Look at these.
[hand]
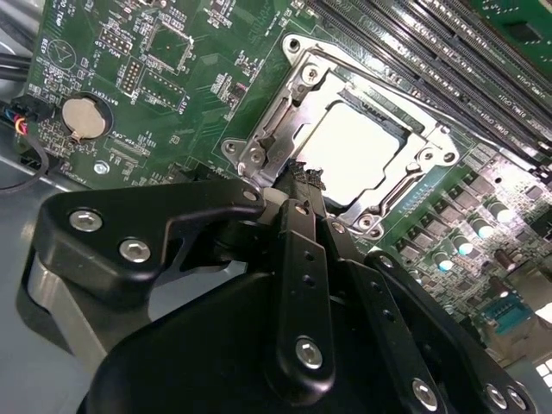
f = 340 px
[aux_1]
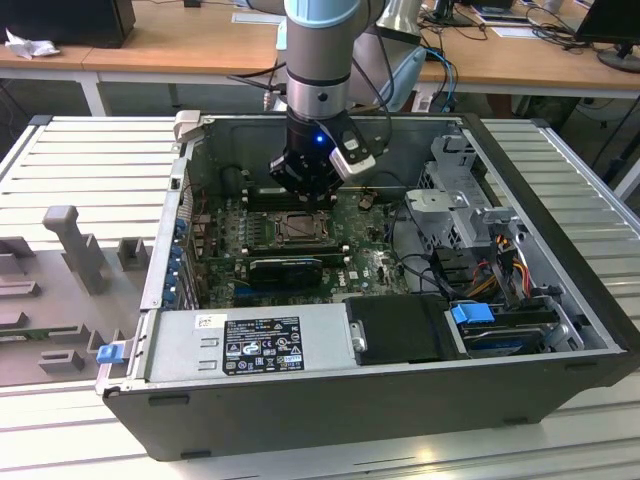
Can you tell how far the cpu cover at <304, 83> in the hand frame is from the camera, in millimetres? 149 mm
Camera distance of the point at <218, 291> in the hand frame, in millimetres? 78 mm
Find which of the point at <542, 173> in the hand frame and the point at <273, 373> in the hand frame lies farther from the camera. the point at <542, 173> in the hand frame
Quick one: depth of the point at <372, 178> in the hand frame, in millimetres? 171 mm
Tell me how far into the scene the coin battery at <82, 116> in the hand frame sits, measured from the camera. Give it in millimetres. 159 mm
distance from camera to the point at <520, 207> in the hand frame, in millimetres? 184 mm
